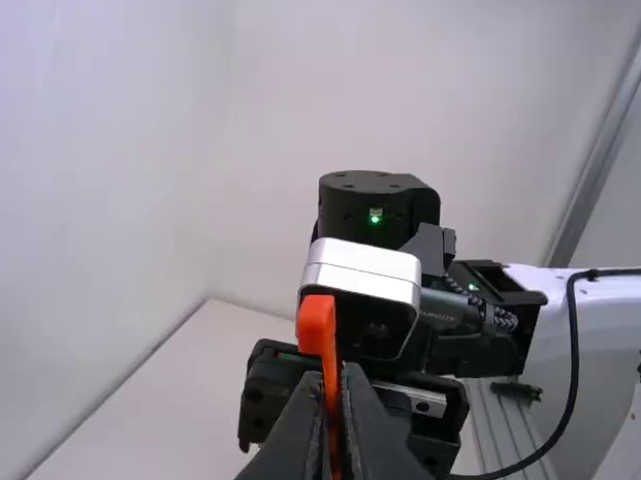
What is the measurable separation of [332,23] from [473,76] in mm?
306

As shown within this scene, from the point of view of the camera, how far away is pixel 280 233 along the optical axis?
0.99 meters

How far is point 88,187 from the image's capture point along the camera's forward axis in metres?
0.57

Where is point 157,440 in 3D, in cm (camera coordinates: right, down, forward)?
(-26.2, 32.2, 65.0)

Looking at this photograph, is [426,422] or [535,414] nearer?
[426,422]

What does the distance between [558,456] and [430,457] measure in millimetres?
737

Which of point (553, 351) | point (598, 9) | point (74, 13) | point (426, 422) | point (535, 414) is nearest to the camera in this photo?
point (426, 422)

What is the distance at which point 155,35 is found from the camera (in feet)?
2.10

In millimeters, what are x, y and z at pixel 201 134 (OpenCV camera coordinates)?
(-250, -222, 856)

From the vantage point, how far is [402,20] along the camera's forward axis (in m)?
0.79

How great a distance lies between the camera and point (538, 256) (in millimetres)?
880

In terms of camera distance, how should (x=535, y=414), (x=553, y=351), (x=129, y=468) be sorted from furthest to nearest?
1. (x=535, y=414)
2. (x=129, y=468)
3. (x=553, y=351)

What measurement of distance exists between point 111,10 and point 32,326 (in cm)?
43.2

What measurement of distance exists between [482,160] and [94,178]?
0.72 metres

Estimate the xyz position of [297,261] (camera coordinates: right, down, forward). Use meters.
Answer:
(-0.056, 0.054, 1.007)

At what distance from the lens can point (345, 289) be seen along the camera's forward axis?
138 millimetres

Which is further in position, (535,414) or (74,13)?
(535,414)

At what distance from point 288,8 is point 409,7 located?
9.70 inches

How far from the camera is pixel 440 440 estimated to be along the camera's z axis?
0.19 m

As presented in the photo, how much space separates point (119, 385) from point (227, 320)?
303 millimetres

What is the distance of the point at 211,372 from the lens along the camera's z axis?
821mm

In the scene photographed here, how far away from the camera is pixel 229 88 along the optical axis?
0.91 metres
